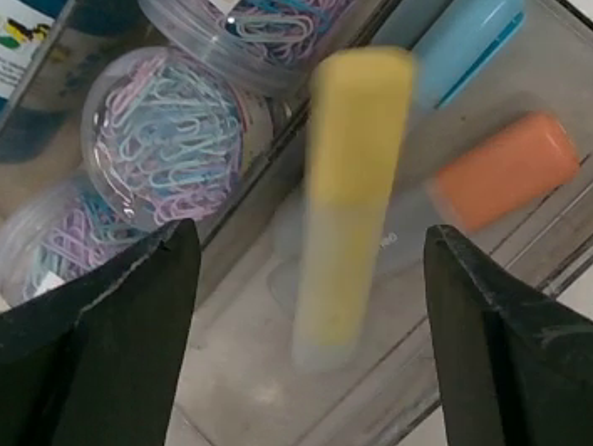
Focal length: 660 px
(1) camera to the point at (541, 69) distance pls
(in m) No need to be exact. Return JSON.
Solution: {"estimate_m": 0.21}
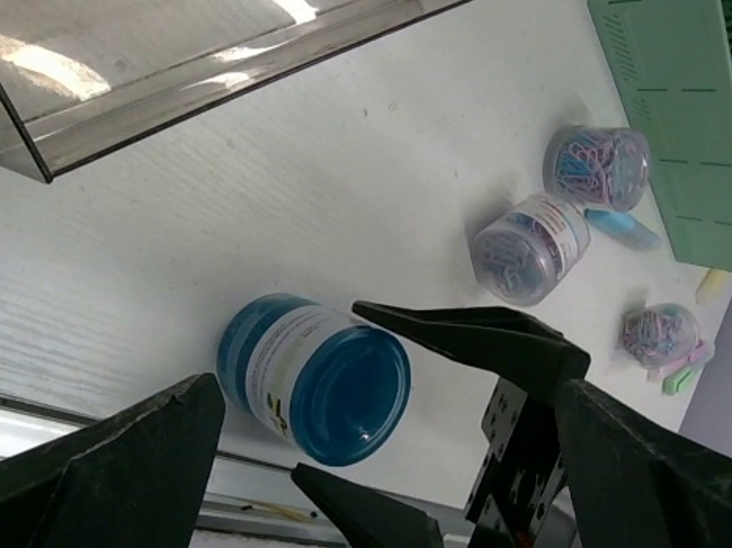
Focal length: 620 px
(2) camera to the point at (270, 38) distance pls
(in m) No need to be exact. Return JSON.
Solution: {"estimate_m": 0.28}
